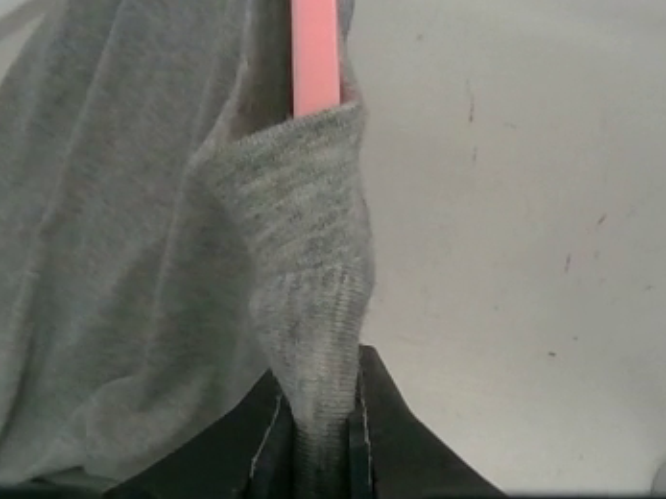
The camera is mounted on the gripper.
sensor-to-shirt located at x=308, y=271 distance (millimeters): 105
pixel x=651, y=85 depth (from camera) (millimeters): 590
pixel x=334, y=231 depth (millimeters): 106
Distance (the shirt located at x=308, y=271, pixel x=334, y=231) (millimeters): 7
